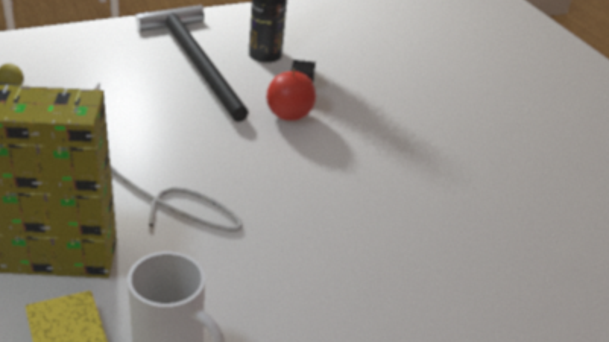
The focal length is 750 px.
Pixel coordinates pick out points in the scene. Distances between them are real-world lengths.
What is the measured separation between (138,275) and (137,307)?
40 mm

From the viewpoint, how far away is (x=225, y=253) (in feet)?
2.67

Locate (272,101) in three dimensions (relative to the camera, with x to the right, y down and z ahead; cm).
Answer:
(-4.4, -9.2, 100.5)

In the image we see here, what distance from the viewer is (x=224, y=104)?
3.375ft

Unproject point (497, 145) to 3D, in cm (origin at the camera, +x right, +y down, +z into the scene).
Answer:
(25.1, -3.2, 103.4)

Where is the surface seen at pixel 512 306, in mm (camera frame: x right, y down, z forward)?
(212, 140, 795)

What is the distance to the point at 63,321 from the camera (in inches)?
26.64

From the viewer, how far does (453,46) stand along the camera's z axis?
125.1cm

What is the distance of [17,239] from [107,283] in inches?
4.02

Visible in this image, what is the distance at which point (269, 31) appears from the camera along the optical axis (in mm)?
1127

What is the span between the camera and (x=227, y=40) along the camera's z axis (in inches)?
47.50

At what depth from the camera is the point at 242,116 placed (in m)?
1.02

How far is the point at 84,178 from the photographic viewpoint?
0.68 meters

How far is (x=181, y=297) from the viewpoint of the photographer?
689 mm
